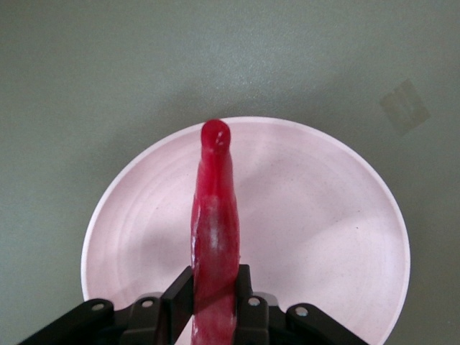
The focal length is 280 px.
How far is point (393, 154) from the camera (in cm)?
17.9
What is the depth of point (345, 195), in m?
0.173
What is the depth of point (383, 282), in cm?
18.1
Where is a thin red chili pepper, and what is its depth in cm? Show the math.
Pixel: (214, 223)
Edges: (191, 232), (238, 232)
Size in pixels = 238 − 191 = 47 px
True size ≈ 2.3 cm
Depth = focal length × true size ÷ size in pixels = 280 × 2.3 ÷ 47 = 13.7 cm
